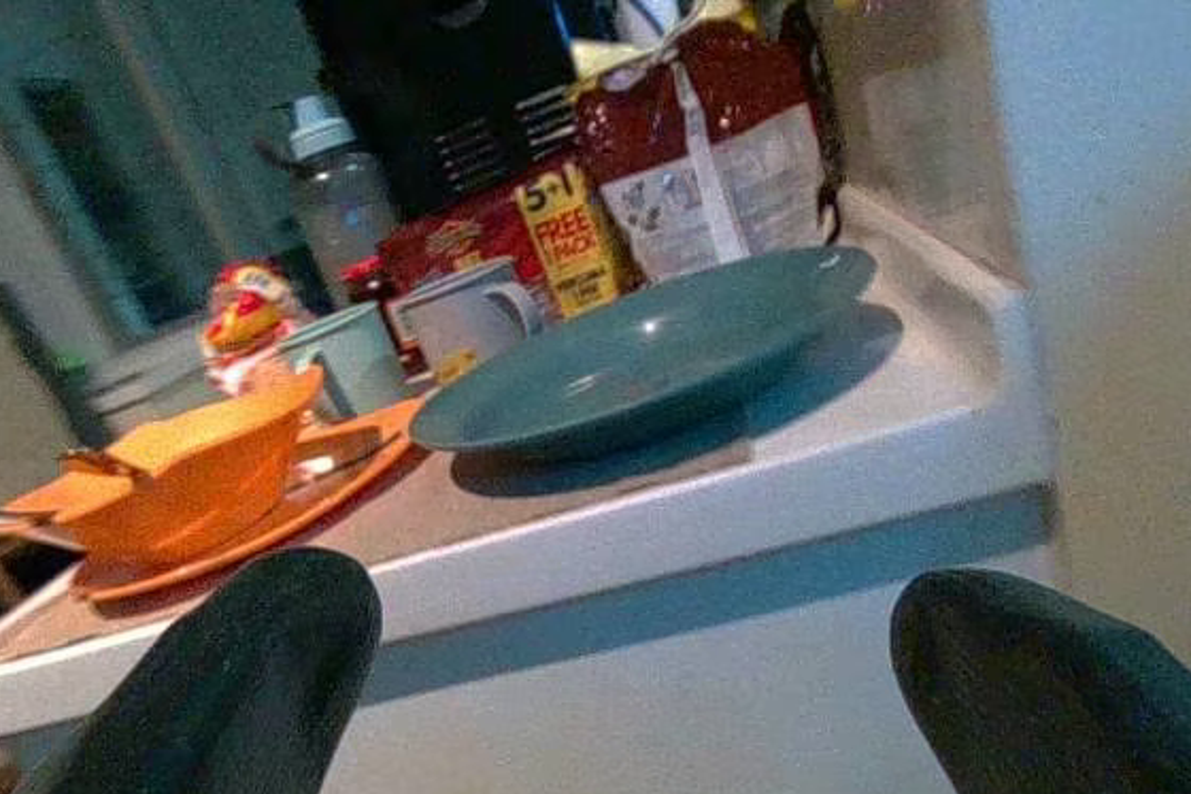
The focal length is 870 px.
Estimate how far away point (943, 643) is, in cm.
9.2
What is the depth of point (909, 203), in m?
0.411
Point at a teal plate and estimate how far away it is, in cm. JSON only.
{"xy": [677, 352], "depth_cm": 46.8}
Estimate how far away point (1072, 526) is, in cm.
30.2
